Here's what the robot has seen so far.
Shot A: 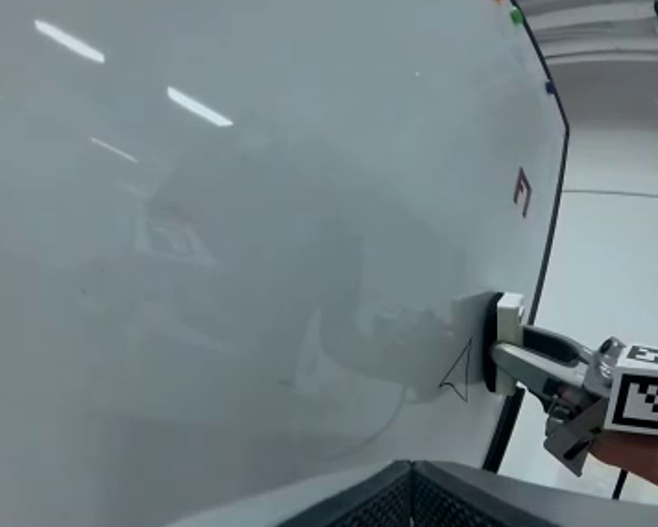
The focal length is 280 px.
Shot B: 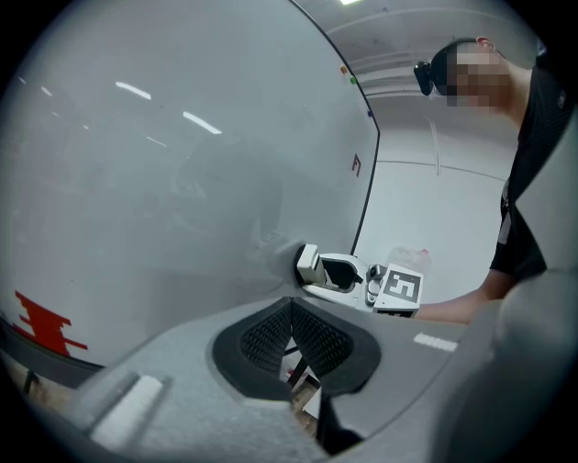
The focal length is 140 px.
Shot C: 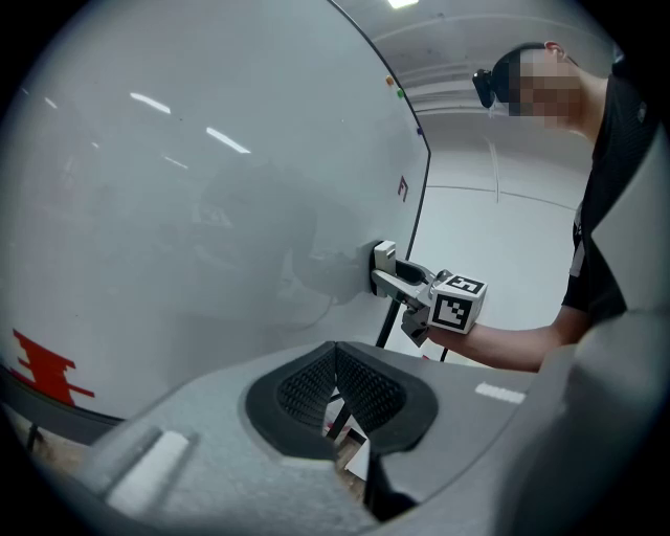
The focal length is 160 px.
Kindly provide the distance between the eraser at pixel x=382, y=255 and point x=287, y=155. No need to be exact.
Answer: Approx. 23 centimetres
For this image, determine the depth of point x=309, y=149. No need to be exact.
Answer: Approx. 18 centimetres
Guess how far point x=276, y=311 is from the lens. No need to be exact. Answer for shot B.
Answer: Approx. 8 centimetres
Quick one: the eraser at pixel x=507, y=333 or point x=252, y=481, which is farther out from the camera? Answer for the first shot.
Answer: The eraser at pixel x=507, y=333
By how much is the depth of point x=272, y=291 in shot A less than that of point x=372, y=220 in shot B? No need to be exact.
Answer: 91 centimetres
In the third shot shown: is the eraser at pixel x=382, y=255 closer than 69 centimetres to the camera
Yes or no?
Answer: Yes
